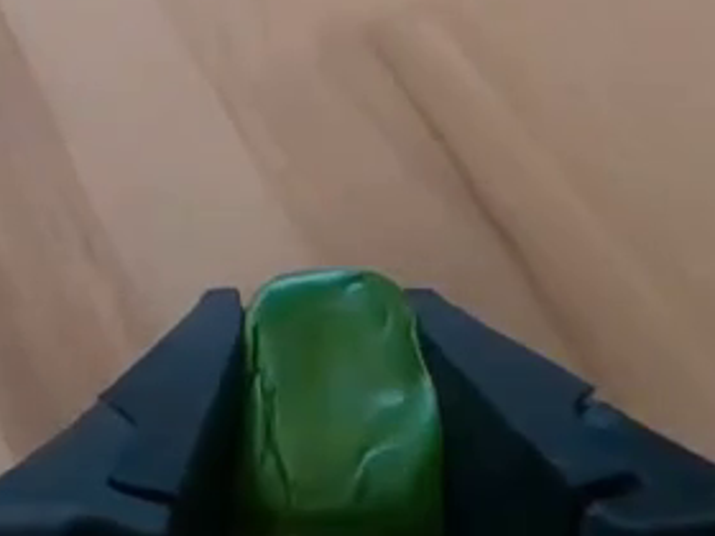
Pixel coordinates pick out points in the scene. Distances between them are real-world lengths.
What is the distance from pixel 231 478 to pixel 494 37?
0.254 feet

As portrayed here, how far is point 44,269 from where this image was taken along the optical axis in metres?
0.10

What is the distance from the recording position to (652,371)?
0.376 feet

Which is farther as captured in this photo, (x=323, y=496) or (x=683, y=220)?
(x=683, y=220)

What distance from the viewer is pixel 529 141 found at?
0.12 m

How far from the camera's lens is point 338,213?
11.3 centimetres

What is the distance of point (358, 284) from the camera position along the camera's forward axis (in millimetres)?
95

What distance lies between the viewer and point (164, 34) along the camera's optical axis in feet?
0.38

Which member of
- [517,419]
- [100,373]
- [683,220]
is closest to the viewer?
[517,419]

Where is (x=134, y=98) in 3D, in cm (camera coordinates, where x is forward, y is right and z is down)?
(11.3, -3.2, -2.4)

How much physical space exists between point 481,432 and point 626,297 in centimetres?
4.5

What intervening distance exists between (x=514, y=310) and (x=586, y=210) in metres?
0.02

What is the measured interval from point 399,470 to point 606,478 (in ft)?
0.09

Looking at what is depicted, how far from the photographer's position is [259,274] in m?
0.11

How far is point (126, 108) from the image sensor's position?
0.11 m

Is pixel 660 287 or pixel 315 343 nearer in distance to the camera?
pixel 315 343

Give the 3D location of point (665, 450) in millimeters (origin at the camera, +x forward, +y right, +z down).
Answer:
(71, 24, 14)

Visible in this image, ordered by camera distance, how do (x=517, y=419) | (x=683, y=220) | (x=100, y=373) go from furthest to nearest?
(x=683, y=220), (x=100, y=373), (x=517, y=419)

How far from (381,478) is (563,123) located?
0.206 ft

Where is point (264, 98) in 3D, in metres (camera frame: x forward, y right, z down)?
(0.117, -0.014, -0.024)

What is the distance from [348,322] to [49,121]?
0.05 metres

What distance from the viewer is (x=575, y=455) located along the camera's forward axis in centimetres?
6.9

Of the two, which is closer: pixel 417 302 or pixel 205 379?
pixel 205 379
